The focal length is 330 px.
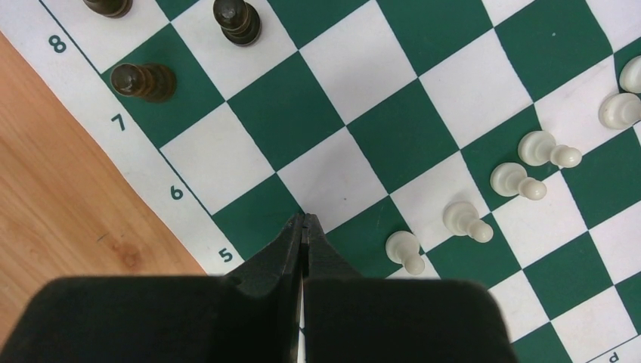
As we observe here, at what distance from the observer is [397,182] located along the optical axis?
0.486 ft

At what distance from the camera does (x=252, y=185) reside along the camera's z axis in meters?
0.146

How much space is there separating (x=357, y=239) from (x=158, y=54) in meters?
0.117

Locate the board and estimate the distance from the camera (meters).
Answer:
(424, 45), 0.135 meters

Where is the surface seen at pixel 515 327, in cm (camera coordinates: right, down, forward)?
(10.3, 7.6, 16.7)

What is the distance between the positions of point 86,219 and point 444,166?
16.5 centimetres

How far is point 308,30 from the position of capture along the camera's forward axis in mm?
132

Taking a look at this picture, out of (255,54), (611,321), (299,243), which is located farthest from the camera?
(611,321)

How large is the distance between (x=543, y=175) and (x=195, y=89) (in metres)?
0.161

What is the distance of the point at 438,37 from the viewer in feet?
0.442

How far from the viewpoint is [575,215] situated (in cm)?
15.5

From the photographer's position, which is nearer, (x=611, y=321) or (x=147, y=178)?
(x=147, y=178)

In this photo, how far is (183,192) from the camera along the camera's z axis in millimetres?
145

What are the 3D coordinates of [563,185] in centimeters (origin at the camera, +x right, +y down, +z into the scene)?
(11.6, 0.3, 15.2)

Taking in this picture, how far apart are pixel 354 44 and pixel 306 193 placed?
6.7 centimetres

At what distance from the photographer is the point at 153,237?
0.150 meters

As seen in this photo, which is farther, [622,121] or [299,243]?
[622,121]

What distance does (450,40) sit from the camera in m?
0.135
